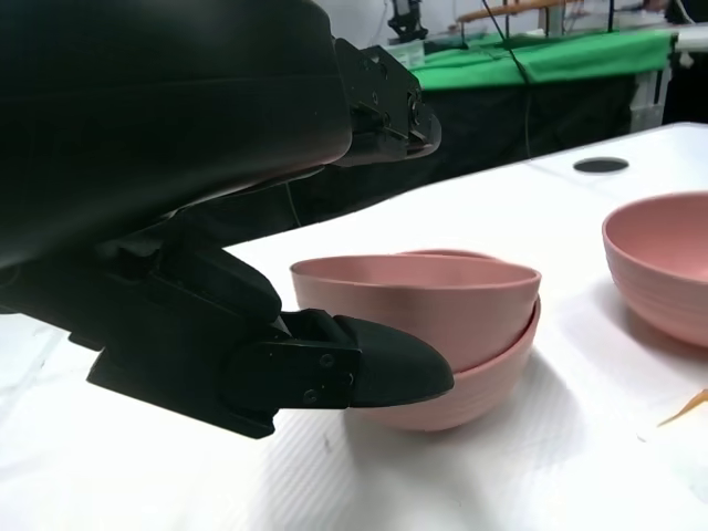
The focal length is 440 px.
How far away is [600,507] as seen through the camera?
0.582 feet

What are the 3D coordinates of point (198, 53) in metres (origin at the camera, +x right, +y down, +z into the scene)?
(-0.025, -0.033, 0.068)

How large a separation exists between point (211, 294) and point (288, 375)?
0.084 ft

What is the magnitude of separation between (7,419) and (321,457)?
226mm

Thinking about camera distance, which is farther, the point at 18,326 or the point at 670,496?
the point at 18,326

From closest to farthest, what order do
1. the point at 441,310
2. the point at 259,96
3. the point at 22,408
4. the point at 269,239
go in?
the point at 259,96
the point at 441,310
the point at 22,408
the point at 269,239

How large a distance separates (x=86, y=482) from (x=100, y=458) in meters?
0.015

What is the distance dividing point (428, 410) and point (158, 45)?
0.177 m

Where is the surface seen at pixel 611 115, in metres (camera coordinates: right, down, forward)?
(0.543, -0.325, 0.941)

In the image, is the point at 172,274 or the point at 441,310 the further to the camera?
the point at 441,310

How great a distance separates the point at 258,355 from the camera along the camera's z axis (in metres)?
0.098

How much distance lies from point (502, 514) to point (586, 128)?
0.957m

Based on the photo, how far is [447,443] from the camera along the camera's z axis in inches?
8.60

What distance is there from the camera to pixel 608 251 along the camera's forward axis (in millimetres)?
257

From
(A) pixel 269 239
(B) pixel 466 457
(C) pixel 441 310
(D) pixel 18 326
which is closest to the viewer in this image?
(C) pixel 441 310

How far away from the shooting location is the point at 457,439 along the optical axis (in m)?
0.219

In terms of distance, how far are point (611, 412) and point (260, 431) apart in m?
0.190

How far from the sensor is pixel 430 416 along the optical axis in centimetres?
20.0

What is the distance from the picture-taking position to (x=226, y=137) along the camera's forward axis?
0.072 m

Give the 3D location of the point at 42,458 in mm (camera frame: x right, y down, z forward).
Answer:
(-185, 113, 253)

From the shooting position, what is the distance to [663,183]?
0.462 metres

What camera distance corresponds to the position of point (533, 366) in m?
0.256

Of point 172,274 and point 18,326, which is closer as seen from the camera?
point 172,274
